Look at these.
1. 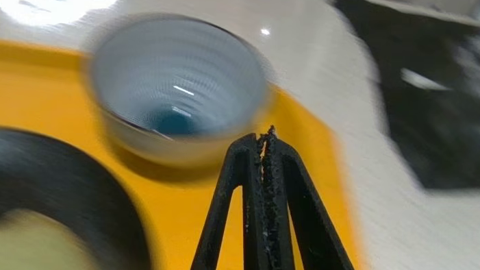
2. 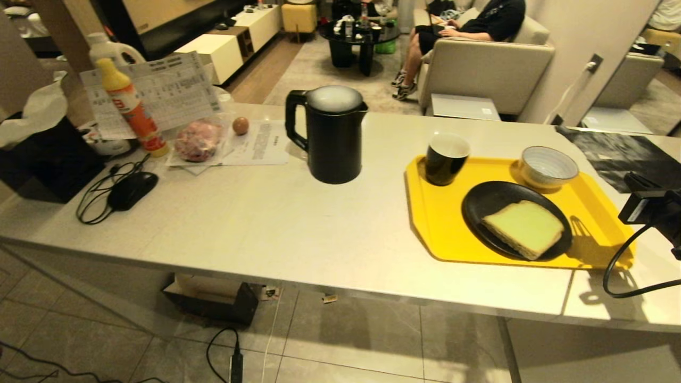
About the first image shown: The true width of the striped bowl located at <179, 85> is 112 millimeters.
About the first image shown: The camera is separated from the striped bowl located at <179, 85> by 316 millimeters.
